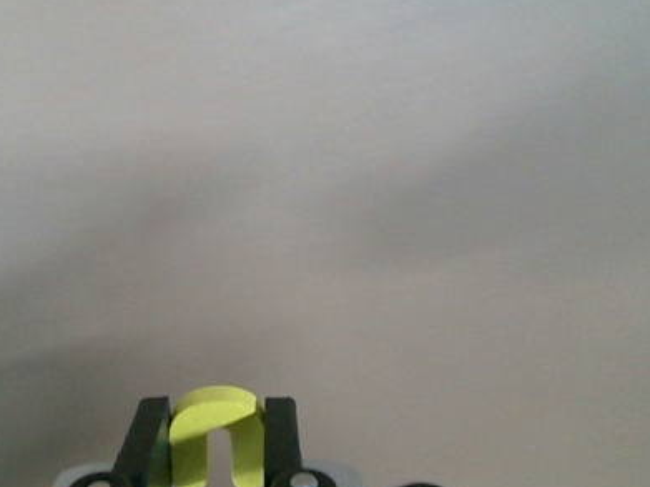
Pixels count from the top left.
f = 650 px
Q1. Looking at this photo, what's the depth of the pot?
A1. not in this picture

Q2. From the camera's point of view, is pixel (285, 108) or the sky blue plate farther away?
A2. not in this picture

